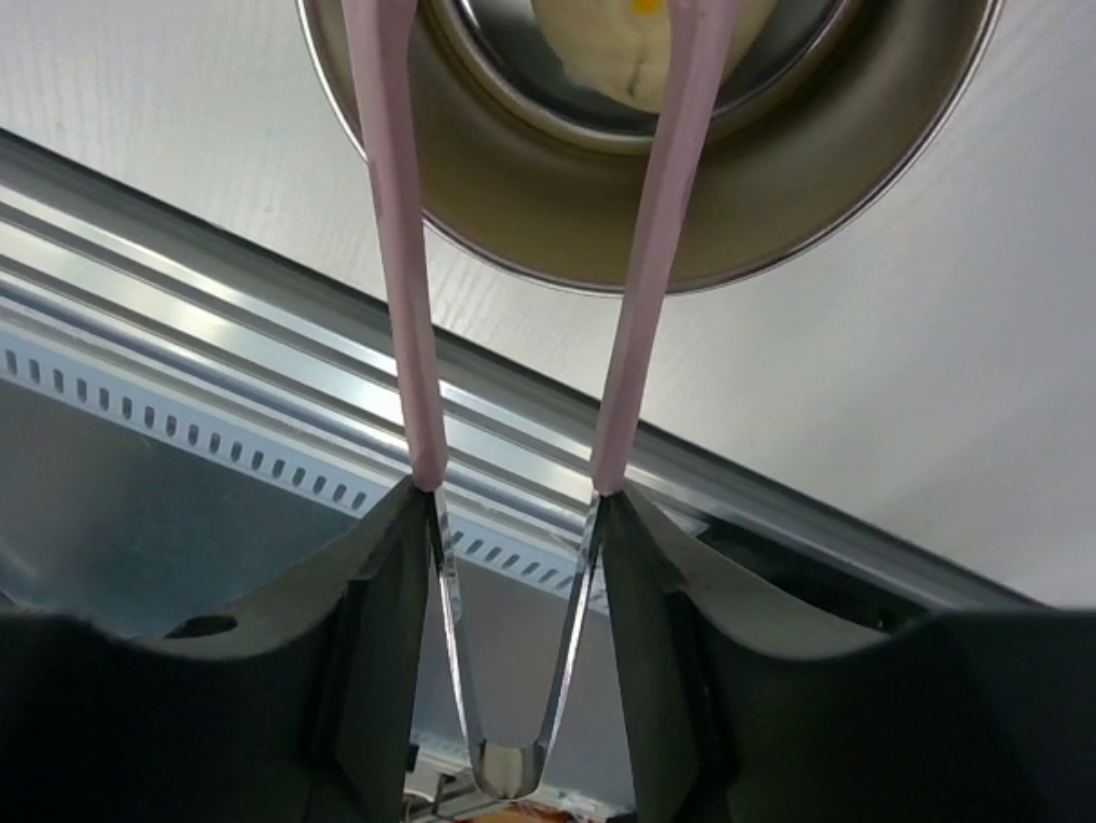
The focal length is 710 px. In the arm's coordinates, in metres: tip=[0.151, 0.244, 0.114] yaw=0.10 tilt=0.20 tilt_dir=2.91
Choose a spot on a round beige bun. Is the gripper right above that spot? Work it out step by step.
Round beige bun: at (599, 4)
Where the gripper would land: (582, 213)
Error right in the picture ≈ 0.004 m
Error up in the picture ≈ 0.073 m
Picture right, in the arm's axes = (cos(yaw), sin(yaw)) = (cos(0.10), sin(0.10)) = (0.995, 0.100)
Picture up, in the arm's axes = (-sin(yaw), cos(yaw)) = (-0.100, 0.995)
Move = error right × picture right + error up × picture up = 0.004 × (0.995, 0.100) + 0.073 × (-0.100, 0.995) = (-0.003, 0.073) m
New position = tip + move = (0.151, 0.244) + (-0.003, 0.073) = (0.148, 0.317) m
Length of the move = √((-0.003)² + 0.073²) = 0.073 m
Lined up (within 0.02 m)? 0.073 ≥ 0.02, so no
